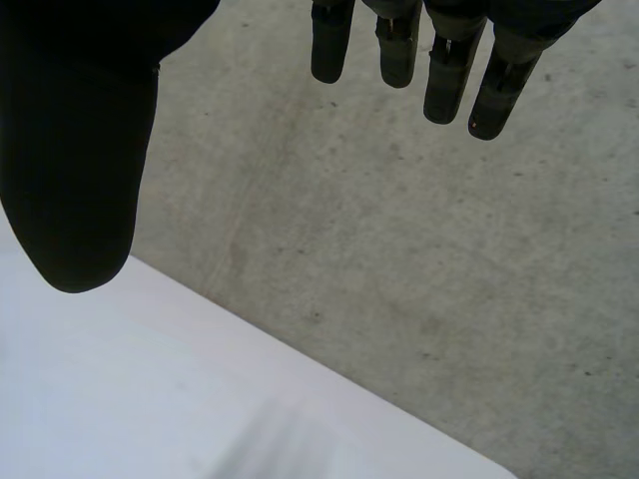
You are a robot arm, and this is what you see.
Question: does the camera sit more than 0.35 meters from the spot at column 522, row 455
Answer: Yes.

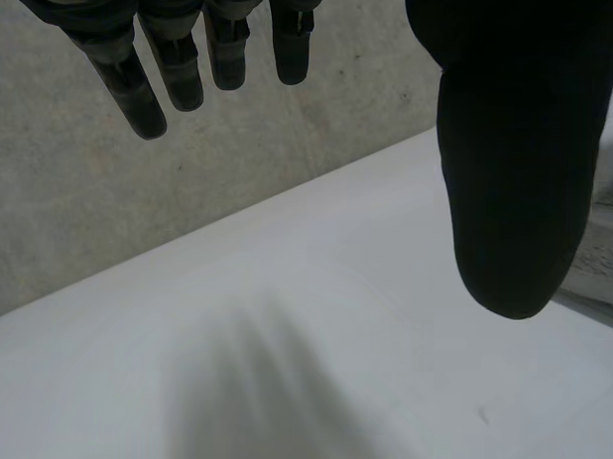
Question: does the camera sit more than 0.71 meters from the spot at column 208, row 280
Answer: No.

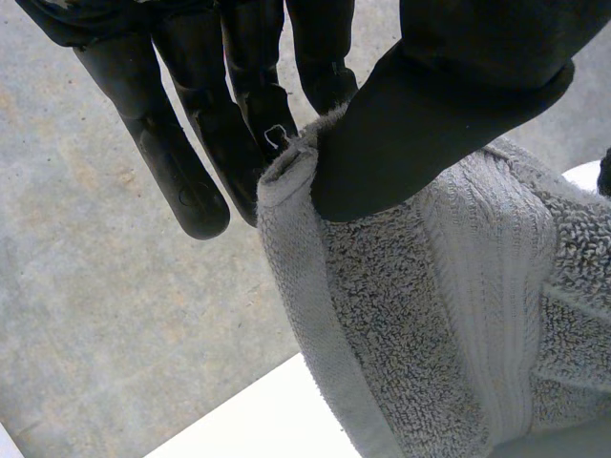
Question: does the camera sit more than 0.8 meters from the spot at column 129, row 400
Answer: No.

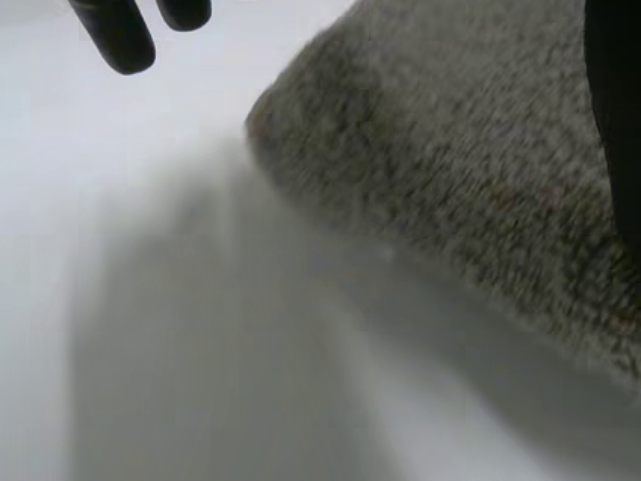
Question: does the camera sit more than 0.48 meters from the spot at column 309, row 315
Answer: No.

